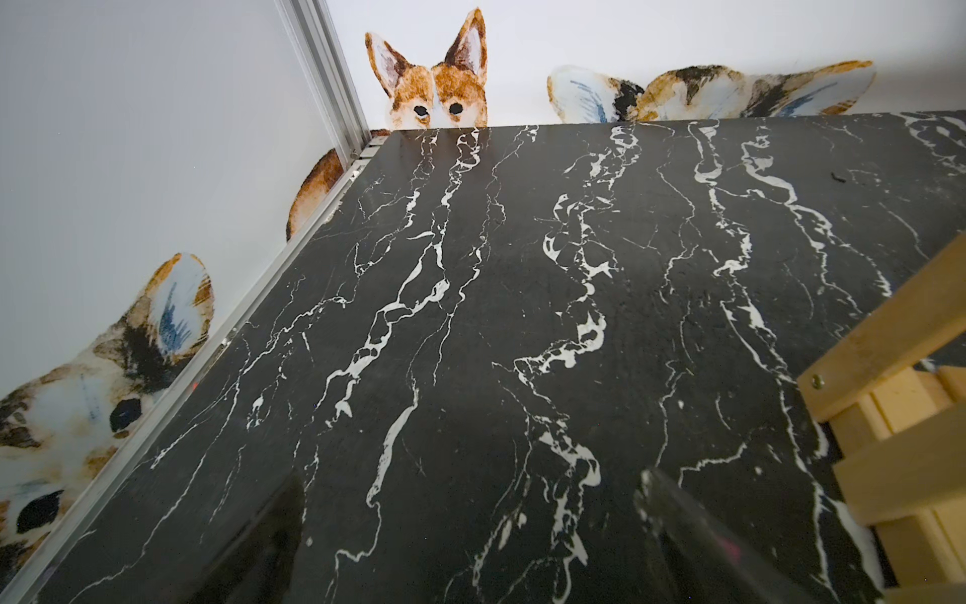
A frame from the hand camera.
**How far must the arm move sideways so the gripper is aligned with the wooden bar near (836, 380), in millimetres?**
right: 156 millimetres

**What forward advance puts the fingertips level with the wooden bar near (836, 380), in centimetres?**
5.0 centimetres

